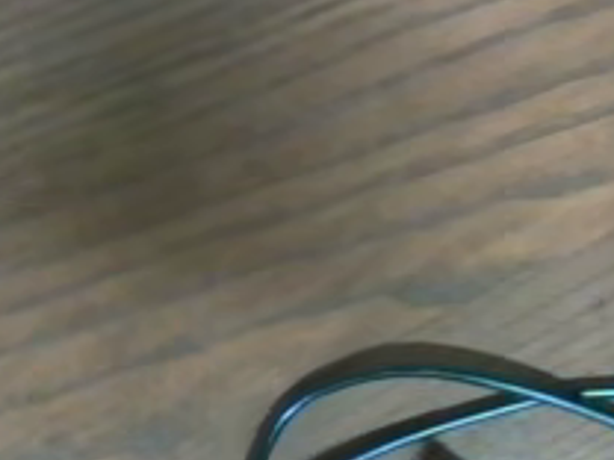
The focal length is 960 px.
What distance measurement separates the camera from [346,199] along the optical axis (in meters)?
0.259

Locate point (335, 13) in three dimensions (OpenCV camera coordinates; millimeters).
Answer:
(9, -59, 271)

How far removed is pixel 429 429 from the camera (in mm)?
241

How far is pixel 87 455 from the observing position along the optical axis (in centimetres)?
24.8

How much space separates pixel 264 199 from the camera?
0.260 metres

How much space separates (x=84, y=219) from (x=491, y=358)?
0.113m

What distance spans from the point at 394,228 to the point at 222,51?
67 mm

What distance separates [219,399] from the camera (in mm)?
249

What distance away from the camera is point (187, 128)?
0.266 meters

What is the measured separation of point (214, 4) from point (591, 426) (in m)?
0.153

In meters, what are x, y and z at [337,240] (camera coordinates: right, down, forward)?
(0.009, 0.003, 0.257)

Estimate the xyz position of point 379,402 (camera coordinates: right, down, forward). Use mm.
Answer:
(19, 45, 247)

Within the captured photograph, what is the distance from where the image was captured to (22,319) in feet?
0.841

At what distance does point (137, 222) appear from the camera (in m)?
0.260

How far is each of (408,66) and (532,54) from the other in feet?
0.113

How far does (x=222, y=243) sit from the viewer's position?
258 mm

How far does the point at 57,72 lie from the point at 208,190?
52 mm

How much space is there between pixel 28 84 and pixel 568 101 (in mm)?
145
